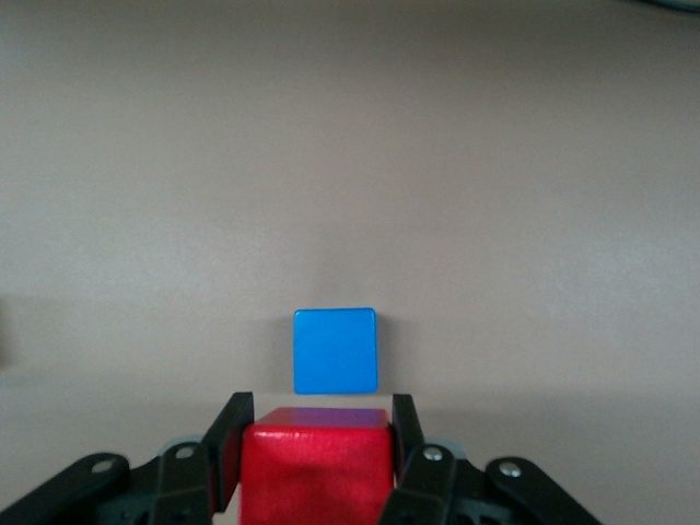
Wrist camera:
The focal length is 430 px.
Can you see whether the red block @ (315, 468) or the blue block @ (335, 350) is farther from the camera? The blue block.
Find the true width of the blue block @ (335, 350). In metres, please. 0.050 metres.
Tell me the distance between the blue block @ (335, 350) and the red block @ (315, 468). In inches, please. 4.4 inches.
